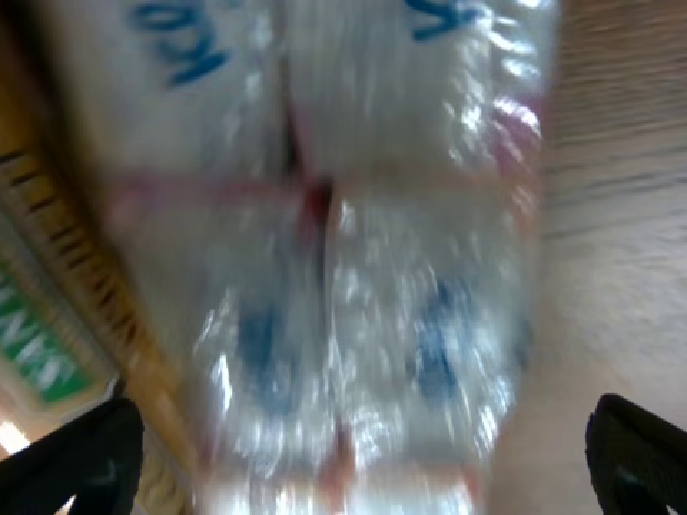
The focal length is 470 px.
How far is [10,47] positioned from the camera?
110 mm

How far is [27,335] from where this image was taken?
0.122 metres

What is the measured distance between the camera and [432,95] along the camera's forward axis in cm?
12.0

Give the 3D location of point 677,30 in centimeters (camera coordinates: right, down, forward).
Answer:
(8.7, -5.9, 11.3)

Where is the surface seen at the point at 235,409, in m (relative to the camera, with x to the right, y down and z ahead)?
(-0.034, 0.048, 0.150)

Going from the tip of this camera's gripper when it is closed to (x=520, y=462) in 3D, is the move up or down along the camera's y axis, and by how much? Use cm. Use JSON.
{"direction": "down", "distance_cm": 5.2}

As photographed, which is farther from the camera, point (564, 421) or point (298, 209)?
point (564, 421)

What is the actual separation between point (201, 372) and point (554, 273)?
11.6 cm

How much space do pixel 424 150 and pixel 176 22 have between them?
68mm

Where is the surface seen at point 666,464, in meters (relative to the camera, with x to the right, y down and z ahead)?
(0.051, 0.033, 0.069)

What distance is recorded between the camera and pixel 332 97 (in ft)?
0.394

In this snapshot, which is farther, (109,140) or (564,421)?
(564,421)

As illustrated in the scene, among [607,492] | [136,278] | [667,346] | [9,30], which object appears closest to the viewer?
[607,492]

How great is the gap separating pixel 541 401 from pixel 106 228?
159 mm

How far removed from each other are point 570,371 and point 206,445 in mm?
130

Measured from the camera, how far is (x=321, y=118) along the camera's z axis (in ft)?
0.400

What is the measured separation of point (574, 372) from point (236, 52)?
15.4 centimetres

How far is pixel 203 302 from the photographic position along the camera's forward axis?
0.456 ft

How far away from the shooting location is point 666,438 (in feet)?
0.231

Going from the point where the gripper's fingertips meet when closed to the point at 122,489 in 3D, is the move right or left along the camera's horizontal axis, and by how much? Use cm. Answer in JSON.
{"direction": "left", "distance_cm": 4.8}

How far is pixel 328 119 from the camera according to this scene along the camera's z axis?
122 millimetres

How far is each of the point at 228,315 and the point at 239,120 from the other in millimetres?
56

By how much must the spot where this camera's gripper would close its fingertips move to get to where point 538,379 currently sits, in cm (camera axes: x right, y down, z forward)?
(6.6, 1.2, 7.3)

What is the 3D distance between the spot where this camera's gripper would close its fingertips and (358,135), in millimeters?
72

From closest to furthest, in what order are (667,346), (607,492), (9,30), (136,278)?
(607,492), (9,30), (136,278), (667,346)

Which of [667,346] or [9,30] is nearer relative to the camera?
[9,30]

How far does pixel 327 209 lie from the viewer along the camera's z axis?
13.0 cm
